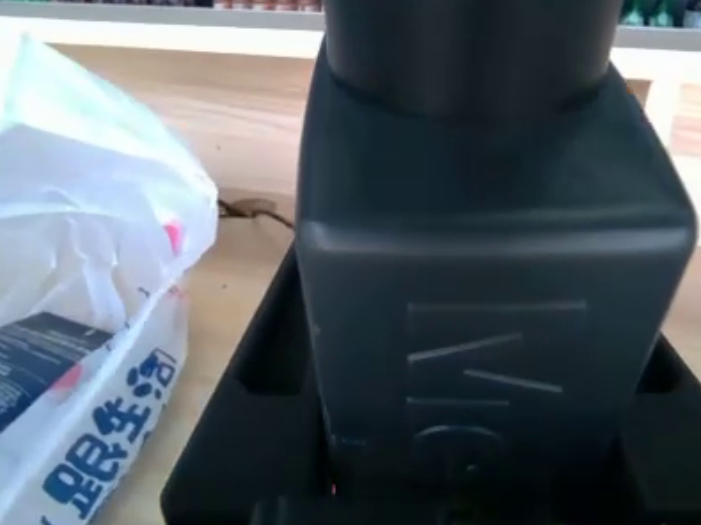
camera-to-bottle at (662,7) distance = 156 cm
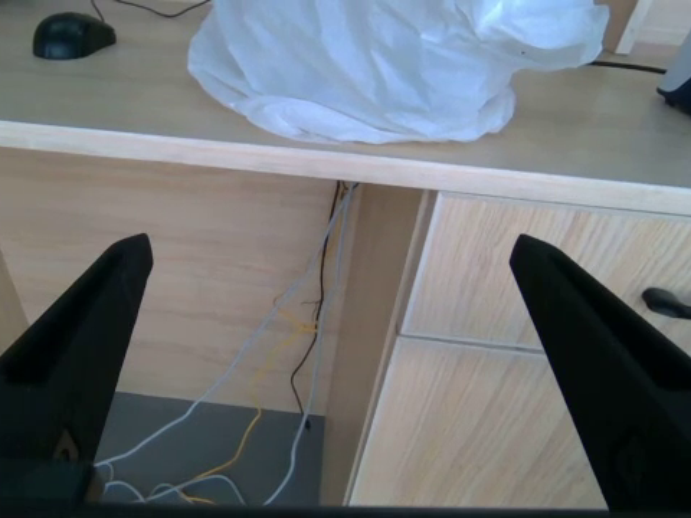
camera-to-point at (343,246) distance = 84 cm
